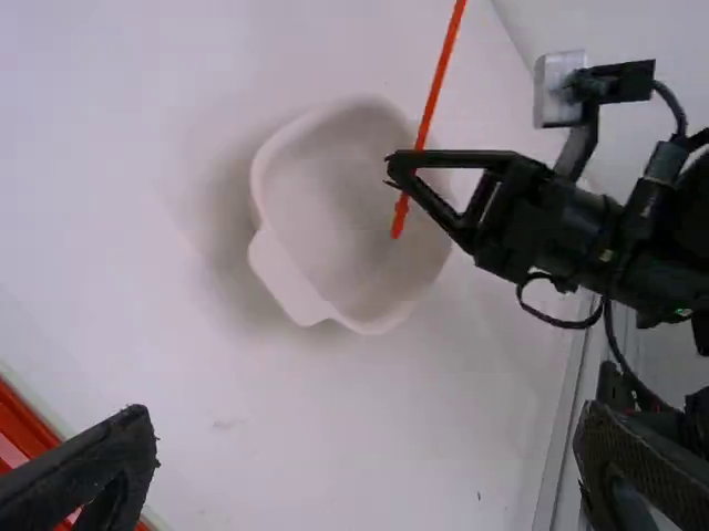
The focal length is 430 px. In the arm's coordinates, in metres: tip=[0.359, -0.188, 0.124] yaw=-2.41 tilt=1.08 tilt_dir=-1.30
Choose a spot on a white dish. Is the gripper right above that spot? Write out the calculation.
White dish: pixel (324, 253)
Going straight down, the gripper lands at: (154, 455)
Offset right in the picture ≈ 0.089 m
Offset up in the picture ≈ 0.138 m
Picture right, in the arm's axes = (cos(yaw), sin(yaw)) = (cos(-2.41), sin(-2.41)) = (-0.744, -0.668)
Picture up, in the arm's axes = (-sin(yaw), cos(yaw)) = (0.668, -0.744)
Move = offset right × picture right + offset up × picture up = 0.089 × (-0.744, -0.668) + 0.138 × (0.668, -0.744) = (0.026, -0.162) m
Goal = tip + move = (0.359, -0.188) + (0.026, -0.162) = (0.385, -0.350) m
Length of the move = √(0.026² + (-0.162)²) = 0.164 m
Lined up (within 0.02 m)? 0.164 ≥ 0.02, so no
